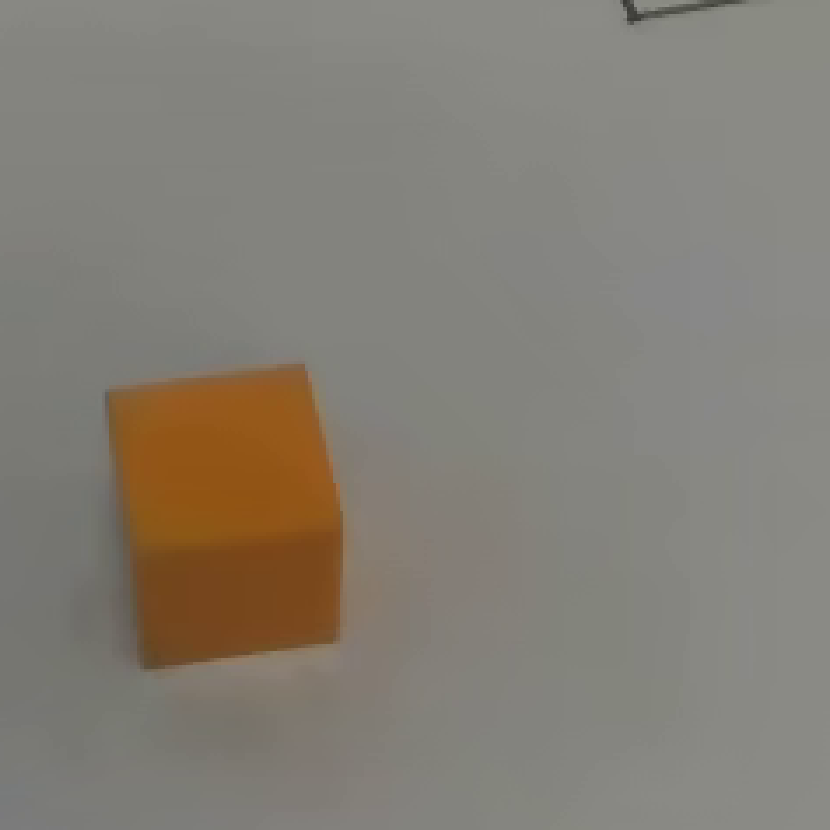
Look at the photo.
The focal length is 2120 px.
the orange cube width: 3.8 centimetres
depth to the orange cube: 37.4 centimetres
